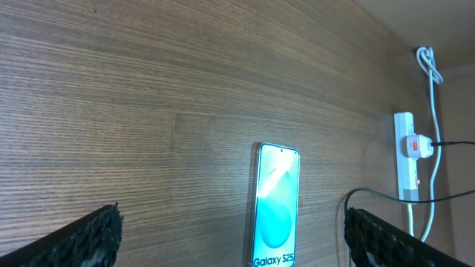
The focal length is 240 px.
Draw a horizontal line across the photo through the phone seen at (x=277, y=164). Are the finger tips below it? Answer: yes
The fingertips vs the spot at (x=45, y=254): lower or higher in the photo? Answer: higher
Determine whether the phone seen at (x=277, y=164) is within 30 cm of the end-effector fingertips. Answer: yes
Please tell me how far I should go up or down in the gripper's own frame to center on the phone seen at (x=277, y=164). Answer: down by 8.9 cm
